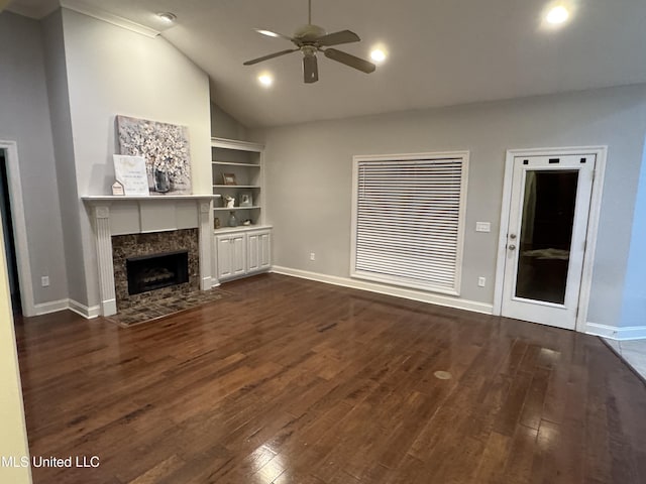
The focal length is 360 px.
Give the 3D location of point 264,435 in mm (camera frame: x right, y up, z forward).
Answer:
(-395, -1315, 2428)

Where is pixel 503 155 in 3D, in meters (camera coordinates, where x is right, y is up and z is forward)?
(2.27, 1.09, 4.50)

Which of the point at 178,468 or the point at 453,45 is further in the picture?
the point at 453,45

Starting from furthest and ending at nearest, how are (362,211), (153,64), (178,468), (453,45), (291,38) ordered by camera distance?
(362,211) → (153,64) → (453,45) → (291,38) → (178,468)

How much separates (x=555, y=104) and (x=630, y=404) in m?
3.18

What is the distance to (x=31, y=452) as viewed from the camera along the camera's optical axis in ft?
7.30

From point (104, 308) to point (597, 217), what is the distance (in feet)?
19.6

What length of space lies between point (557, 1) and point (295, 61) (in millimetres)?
2873

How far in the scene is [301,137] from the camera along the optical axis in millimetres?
6344

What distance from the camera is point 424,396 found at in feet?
9.52

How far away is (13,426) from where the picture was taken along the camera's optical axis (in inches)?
34.1

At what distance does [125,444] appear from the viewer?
2.32 metres

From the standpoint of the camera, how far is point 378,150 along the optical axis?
5.53m

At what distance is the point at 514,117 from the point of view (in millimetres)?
4391

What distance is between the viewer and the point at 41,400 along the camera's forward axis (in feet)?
9.04

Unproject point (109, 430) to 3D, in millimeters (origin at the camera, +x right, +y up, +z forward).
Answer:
(-1469, -1296, 2455)

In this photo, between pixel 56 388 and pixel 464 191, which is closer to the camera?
pixel 56 388

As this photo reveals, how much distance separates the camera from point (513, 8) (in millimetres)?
3182

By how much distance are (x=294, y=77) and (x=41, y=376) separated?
4.47 m

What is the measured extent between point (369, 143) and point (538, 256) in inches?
112

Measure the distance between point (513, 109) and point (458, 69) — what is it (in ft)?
2.99

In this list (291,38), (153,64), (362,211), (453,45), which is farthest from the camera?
(362,211)

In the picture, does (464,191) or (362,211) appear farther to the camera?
(362,211)
